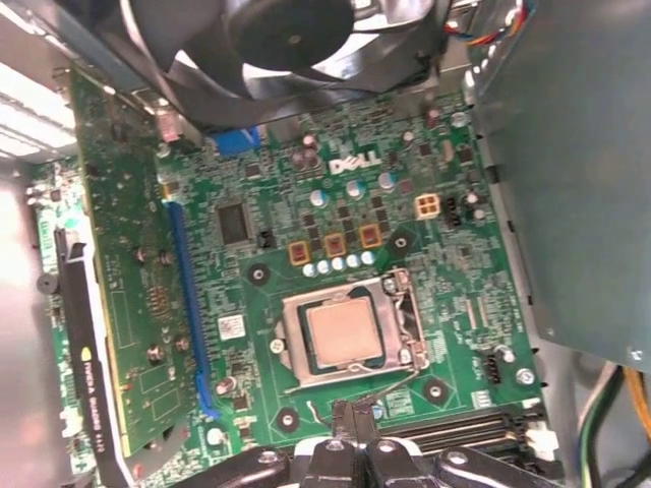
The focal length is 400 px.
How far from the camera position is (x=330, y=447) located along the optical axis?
10.8cm

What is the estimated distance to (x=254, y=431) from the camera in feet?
0.673

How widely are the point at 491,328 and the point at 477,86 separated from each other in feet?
0.415

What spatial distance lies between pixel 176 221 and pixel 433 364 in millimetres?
149

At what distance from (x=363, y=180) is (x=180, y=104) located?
101 millimetres

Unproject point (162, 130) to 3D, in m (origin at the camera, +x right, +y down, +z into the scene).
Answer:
(-0.079, -0.058, 0.197)

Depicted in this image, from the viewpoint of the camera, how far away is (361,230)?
0.200 metres

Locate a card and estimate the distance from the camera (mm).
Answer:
(132, 284), 161 mm

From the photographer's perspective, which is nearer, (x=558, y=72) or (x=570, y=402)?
(x=558, y=72)

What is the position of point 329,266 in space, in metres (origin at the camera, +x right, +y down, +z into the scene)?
(0.002, 0.009, 0.202)

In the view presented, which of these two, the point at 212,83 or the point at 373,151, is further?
the point at 373,151

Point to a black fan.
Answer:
(295, 41)

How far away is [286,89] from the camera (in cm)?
16.1

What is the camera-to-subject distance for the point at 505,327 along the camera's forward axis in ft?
0.649

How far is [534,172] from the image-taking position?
0.562 ft

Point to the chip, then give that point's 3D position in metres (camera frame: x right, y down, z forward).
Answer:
(340, 334), at (0.008, 0.042, 0.199)

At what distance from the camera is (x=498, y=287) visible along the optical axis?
20.0 cm

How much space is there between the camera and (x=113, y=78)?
171 mm

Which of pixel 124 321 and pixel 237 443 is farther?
pixel 237 443

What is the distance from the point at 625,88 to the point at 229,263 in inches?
6.95
